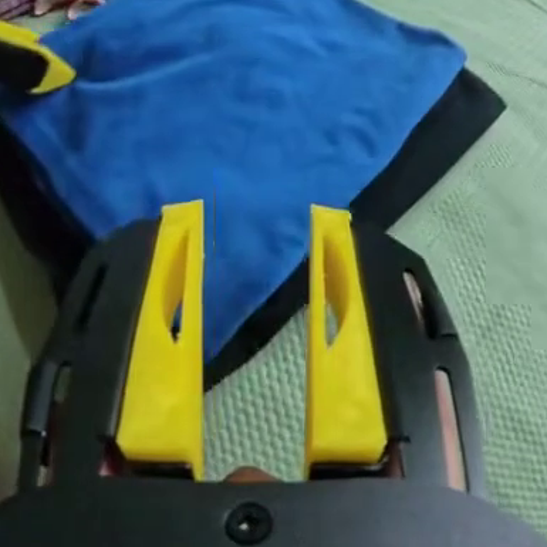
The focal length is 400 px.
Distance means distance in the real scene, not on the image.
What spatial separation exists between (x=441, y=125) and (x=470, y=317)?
169mm

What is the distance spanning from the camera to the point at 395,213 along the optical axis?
0.294 meters

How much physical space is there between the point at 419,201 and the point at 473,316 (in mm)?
107

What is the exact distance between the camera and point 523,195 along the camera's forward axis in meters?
0.340

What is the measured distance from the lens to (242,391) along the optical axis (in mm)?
269

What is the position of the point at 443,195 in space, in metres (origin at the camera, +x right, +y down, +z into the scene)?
(0.153, -0.067, 0.330)

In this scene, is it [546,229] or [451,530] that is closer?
[451,530]

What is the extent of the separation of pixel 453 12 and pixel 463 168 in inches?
13.58

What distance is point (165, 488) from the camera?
0.053 m

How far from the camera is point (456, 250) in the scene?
0.311 meters

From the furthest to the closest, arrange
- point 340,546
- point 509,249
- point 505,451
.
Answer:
point 509,249 → point 505,451 → point 340,546

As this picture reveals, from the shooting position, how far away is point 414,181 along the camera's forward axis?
300 millimetres

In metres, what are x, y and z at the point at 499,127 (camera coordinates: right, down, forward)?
(0.249, -0.152, 0.373)

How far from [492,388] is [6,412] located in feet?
1.198

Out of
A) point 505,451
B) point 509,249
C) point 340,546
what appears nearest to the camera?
point 340,546

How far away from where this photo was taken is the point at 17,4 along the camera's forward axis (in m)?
0.385

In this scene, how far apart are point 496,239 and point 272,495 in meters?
0.334

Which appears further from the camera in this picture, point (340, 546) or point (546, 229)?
point (546, 229)

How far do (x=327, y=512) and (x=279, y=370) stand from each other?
22.5cm

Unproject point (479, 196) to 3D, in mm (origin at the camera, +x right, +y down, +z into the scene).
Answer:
(190, -66, 333)

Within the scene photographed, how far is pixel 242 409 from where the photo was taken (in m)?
0.264

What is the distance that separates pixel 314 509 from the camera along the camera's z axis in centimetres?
5.1

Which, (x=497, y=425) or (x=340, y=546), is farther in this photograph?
(x=497, y=425)
